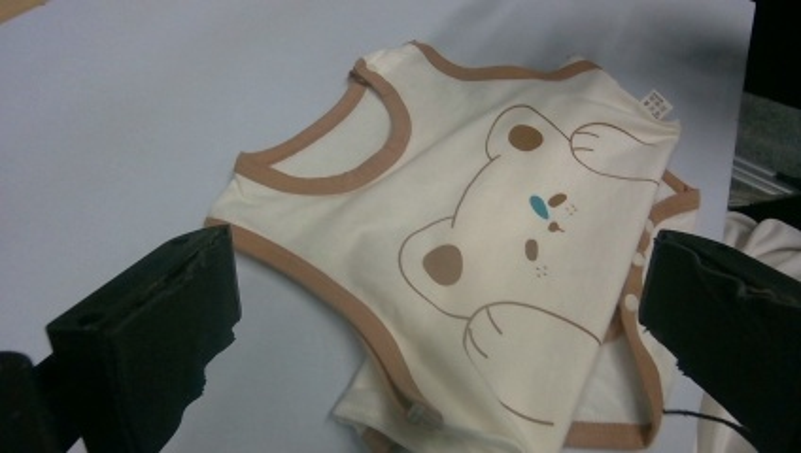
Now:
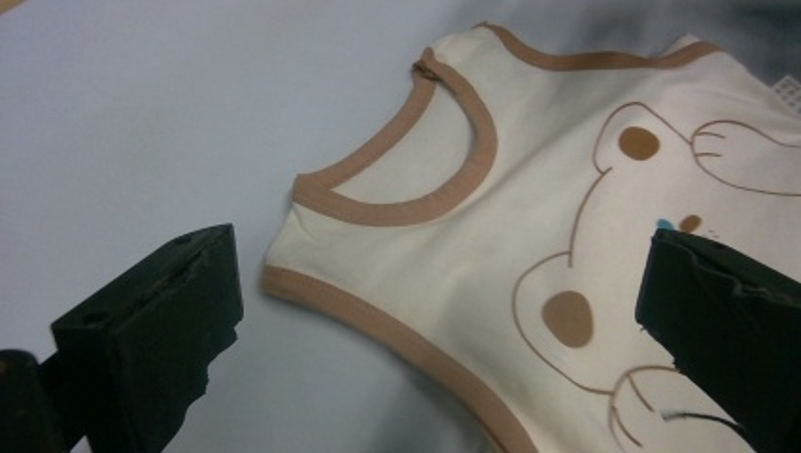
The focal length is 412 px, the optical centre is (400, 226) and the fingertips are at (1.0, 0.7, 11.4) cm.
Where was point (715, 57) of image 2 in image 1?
[593, 73]
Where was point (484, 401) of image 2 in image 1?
[364, 318]
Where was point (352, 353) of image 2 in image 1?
[269, 286]
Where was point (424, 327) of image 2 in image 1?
[328, 268]
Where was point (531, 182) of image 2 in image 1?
[431, 163]
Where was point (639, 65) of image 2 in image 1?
[531, 77]
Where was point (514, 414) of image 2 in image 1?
[389, 331]
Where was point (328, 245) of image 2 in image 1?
[259, 205]
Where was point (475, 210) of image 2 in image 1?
[382, 184]
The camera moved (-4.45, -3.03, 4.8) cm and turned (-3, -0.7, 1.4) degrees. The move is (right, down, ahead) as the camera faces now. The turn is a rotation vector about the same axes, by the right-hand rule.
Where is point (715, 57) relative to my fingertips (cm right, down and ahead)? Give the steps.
Match in image 1: (593, 73)
Lens distortion: small
Corrected for the turn = (593, 73) rotated by (3, 0.7, -1.4) degrees = (599, 42)
Parallax in x = 599 - 715 = -116 px
Pixels from centre = 599 - 400 = 199 px
Depth = (focal length * move right - pixels from centre * move ahead) / parallax = (412 * (-4.45) - 199 * 4.8) / (-116) = (-1833.4 - 955.2) / (-116) = -2788.6 / (-116) = 24.0 cm
Right of the camera ~ 18.6 cm
Down from the camera ~ -10.0 cm
Offset = (right, down, depth) - fingertips = (18.6, -10.0, 24.0) - (1.0, 0.7, 11.4) = (17.6, -10.7, 12.6) cm
Between the fingers? no
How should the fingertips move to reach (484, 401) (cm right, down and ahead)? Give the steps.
Match in image 1: (364, 318)
Lens distortion: small
Corrected for the turn = (364, 318) rotated by (3, 0.7, -1.4) degrees = (371, 296)
Parallax in x = 371 - 484 = -113 px
Pixels from centre = 371 - 400 = -29 px
Depth = (focal length * move right - pixels from centre * move ahead) / parallax = (412 * (-4.45) - (-29) * 4.8) / (-113) = (-1833.4 - (-139.2)) / (-113) = -1694.2 / (-113) = 15.0 cm
Right of the camera = (x - centre x) * depth / focal length = (484 - 400) * 15.0 / 412 = 3.1 cm
Down from the camera = (y - centre y) * depth / focal length = (401 - 226) * 15.0 / 412 = 6.4 cm
Offset = (right, down, depth) - fingertips = (3.1, 6.4, 15.0) - (1.0, 0.7, 11.4) = (2.1, 5.7, 3.6) cm
Between the fingers? no
